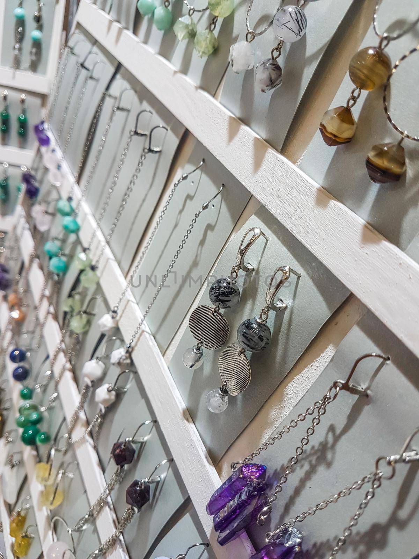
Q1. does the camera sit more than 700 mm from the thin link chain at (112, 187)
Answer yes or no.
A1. no

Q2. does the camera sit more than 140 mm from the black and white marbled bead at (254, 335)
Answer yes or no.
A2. yes

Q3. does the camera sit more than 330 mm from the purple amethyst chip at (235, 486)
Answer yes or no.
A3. no

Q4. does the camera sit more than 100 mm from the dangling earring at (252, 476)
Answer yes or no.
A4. yes

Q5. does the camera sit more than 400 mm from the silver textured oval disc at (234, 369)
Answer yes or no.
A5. no

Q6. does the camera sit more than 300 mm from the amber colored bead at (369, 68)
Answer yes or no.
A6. no

